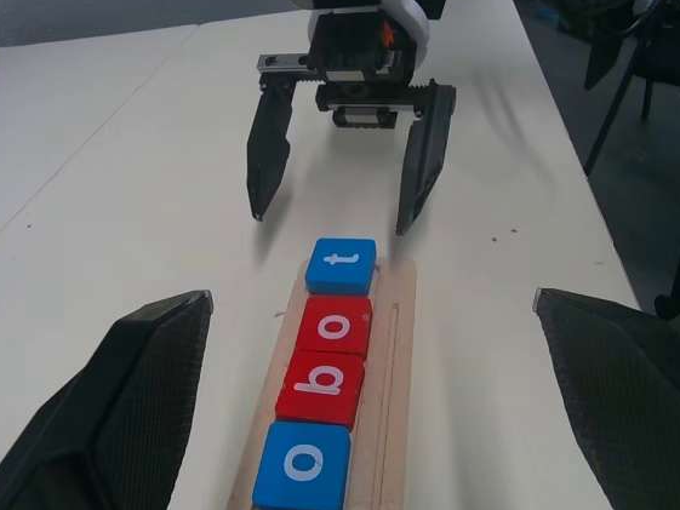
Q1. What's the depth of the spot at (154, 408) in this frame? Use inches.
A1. 2.8 inches.

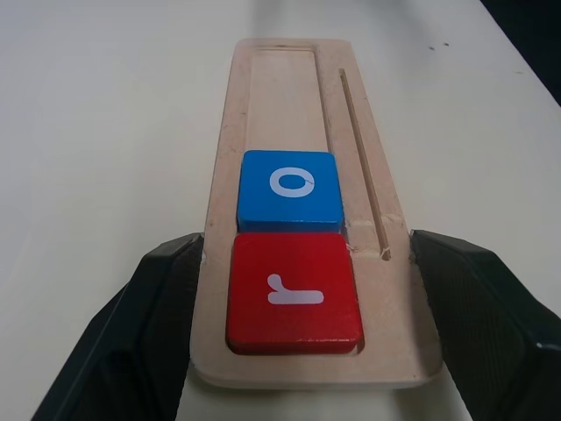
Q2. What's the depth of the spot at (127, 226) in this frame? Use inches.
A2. 4.7 inches.

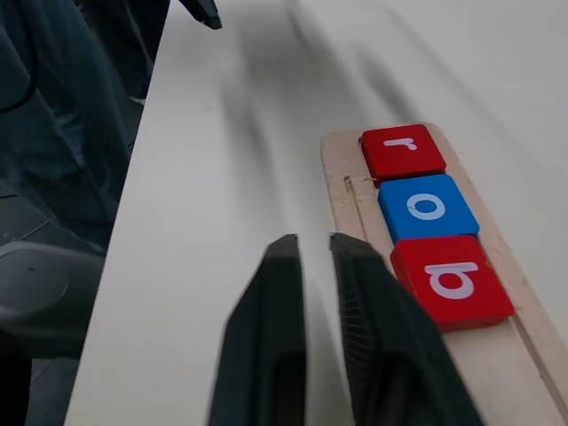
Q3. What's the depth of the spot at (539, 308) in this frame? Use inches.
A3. 4.3 inches.

